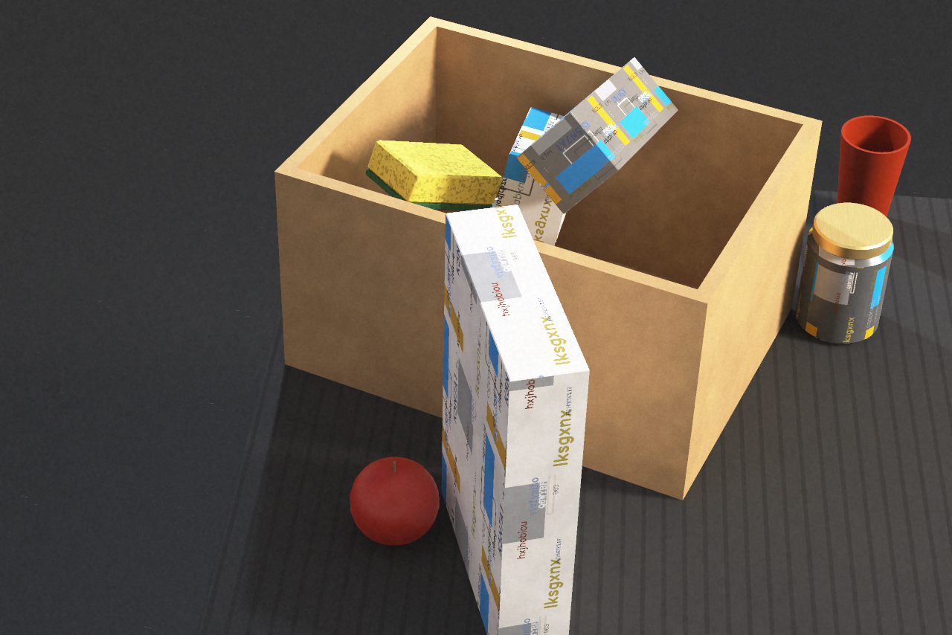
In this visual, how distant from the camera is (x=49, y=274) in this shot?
2.90m

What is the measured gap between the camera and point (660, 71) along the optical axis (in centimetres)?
340.0

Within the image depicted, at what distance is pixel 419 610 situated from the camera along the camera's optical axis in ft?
5.10

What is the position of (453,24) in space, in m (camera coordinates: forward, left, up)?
(1.852, 0.022, 0.286)

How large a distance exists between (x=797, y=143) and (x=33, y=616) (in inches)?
47.07

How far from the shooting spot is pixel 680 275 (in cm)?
189.1

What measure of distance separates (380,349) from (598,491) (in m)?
0.24

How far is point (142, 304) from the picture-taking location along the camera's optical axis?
2.85 metres

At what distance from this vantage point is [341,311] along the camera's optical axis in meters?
1.71

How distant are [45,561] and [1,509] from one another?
0.387 ft

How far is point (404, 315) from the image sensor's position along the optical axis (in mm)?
1681

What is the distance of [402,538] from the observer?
1.58 metres

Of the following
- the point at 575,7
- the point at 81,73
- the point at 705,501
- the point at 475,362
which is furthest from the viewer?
the point at 575,7

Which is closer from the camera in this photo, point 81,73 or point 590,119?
point 590,119

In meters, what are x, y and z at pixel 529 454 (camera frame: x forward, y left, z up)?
(1.368, -0.039, -0.099)

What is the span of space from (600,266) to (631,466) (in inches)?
8.12

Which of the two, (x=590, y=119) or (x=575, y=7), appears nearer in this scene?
(x=590, y=119)
